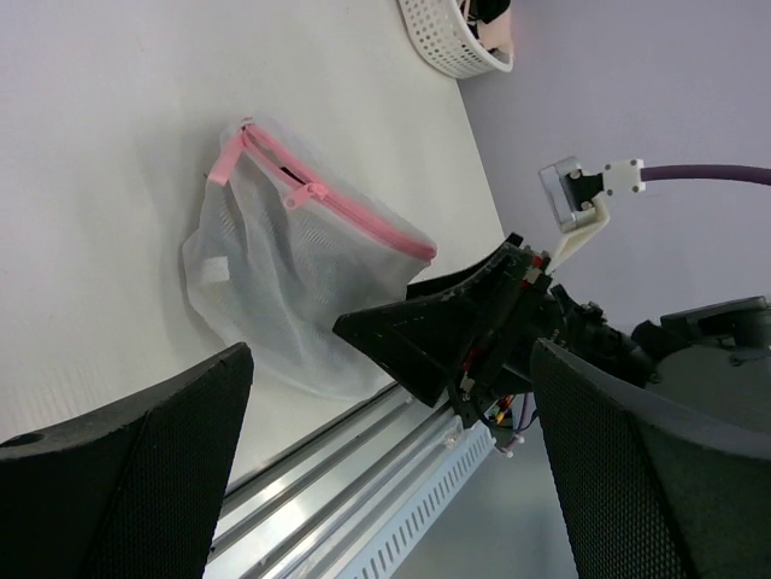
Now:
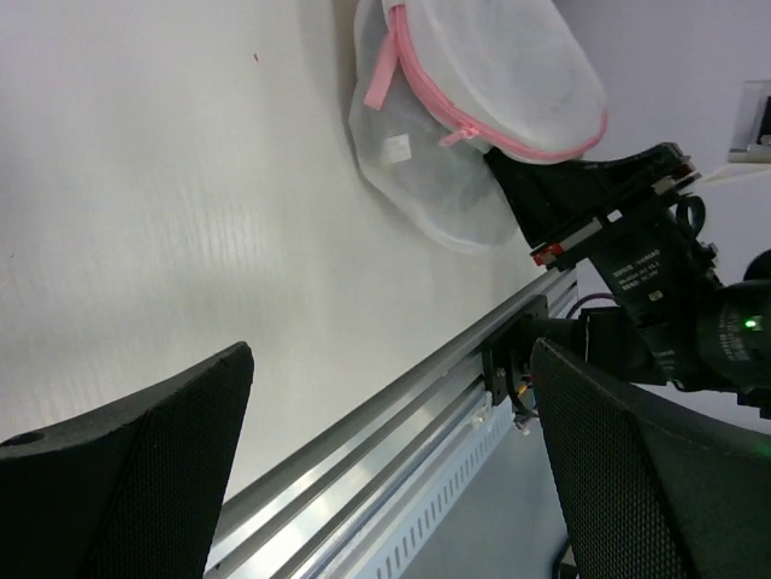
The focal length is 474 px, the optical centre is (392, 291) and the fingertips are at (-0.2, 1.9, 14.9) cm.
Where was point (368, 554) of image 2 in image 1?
[349, 553]
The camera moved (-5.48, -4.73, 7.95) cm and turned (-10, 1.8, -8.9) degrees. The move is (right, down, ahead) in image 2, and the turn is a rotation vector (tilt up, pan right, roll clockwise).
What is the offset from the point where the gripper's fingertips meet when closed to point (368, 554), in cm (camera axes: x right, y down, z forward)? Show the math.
Same point in image 1: (349, 553)
Lens distortion: small
With the camera's turn undone = (349, 553) rotated by (10, -1.8, 8.9) degrees = (307, 445)
Parallax in y = 445 - 554 = -109 px
Pixels from centre = 445 - 291 = 154 px
Depth = (focal length · move down - pixels from centre · move ahead) / parallax = (474 · (-4.73) - 154 · 7.95) / (-109) = (-2242.02 - 1224.3) / (-109) = -3466.32 / (-109) = 31.8 cm
Right of the camera ≈ -1.6 cm
Down from the camera ≈ 17.9 cm
From the fingertips = (right, down, depth) - fingertips = (-1.6, 17.9, 31.8) - (-0.2, 1.9, 14.9) = (-1.4, 16.0, 16.9) cm
Would closing now pinch that exact spot? no
